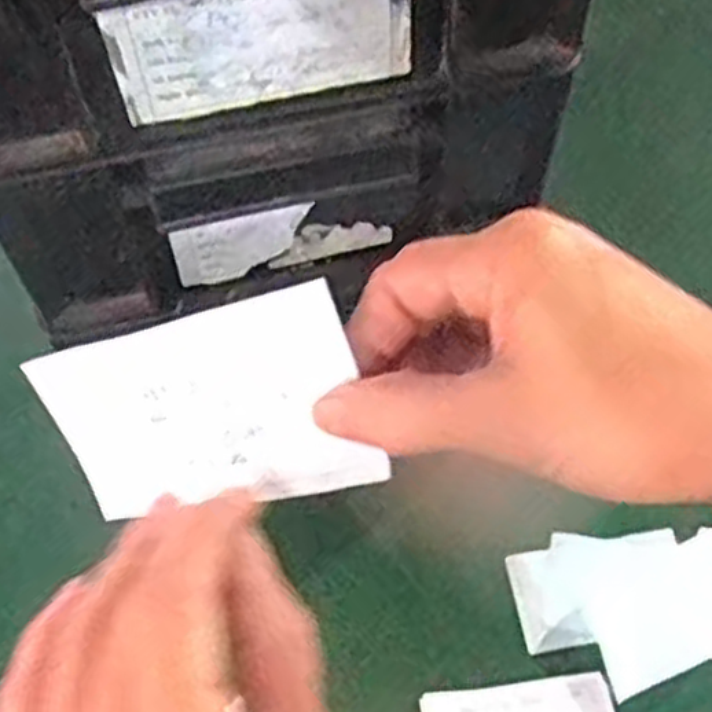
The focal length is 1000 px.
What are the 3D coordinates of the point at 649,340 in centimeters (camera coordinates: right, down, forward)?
(6.6, -0.4, 22.9)

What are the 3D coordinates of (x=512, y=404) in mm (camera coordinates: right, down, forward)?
(37, 11, 240)

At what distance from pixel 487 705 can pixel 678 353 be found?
1.336 feet

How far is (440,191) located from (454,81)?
0.063 m

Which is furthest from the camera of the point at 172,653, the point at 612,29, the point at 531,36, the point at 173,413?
the point at 612,29

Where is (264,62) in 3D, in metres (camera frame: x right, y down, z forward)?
(-0.033, -0.105, 0.351)

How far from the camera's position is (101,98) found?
1.140 feet

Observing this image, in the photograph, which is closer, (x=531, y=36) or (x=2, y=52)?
(x=2, y=52)

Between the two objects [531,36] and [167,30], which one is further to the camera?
[531,36]

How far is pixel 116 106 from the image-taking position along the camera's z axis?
35.2 cm

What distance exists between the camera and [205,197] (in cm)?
39.2

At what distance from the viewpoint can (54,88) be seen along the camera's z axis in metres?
0.337

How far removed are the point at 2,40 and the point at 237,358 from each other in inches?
5.36

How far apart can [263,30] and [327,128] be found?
0.057 meters

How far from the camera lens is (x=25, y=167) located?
1.194 ft

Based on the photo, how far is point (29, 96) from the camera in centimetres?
33.6

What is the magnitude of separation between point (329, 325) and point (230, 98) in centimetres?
13.2

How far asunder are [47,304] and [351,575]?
266 mm

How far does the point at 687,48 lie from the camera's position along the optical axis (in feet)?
3.039

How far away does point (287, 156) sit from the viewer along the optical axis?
1.276ft

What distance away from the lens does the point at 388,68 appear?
1.206 ft

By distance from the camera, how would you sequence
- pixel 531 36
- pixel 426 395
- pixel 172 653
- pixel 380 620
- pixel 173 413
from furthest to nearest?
1. pixel 380 620
2. pixel 531 36
3. pixel 173 413
4. pixel 426 395
5. pixel 172 653

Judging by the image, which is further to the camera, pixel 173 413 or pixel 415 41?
pixel 415 41
